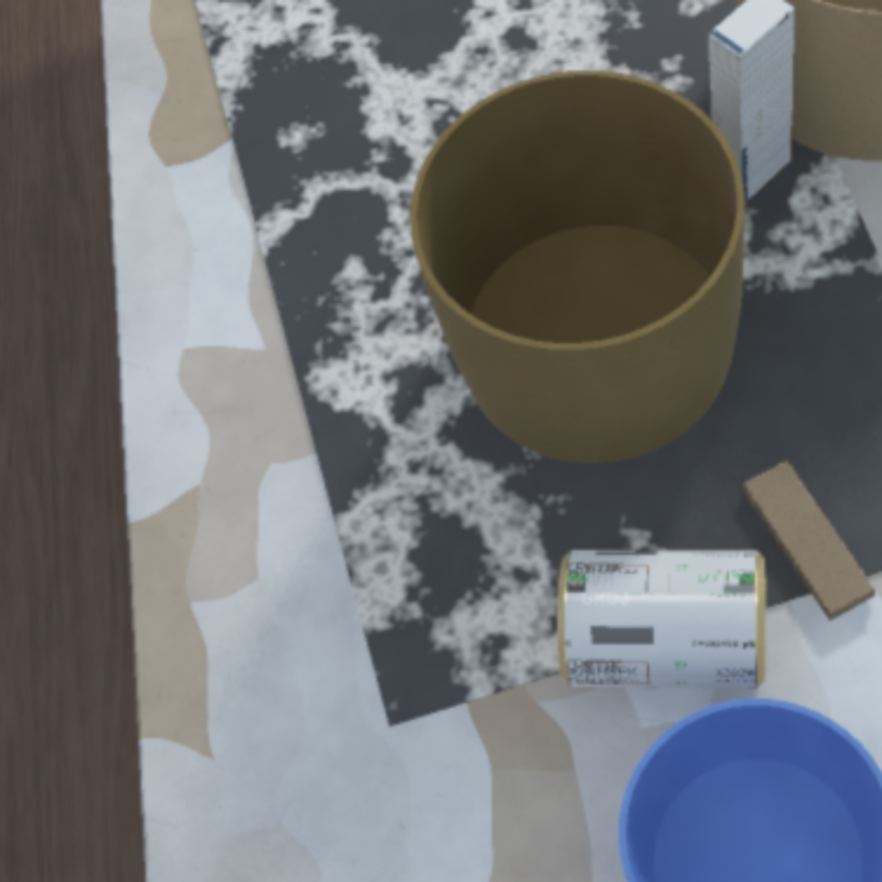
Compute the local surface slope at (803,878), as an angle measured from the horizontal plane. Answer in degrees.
0
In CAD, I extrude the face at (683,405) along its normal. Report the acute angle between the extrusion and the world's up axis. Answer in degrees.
85
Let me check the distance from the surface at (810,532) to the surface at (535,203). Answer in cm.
26.7
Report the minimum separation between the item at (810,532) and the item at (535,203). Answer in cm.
5.1
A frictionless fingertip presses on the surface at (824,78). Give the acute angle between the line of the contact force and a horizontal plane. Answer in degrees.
2
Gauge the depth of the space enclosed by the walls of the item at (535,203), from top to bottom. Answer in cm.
14.1
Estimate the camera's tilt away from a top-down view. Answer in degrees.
29
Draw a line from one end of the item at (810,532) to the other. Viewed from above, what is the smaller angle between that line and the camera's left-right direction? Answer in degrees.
63
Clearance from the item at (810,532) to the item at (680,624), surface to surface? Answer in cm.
2.6
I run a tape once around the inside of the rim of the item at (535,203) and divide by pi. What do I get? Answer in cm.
17.5
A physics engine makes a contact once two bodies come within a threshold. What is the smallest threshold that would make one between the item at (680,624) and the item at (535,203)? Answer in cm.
7.2
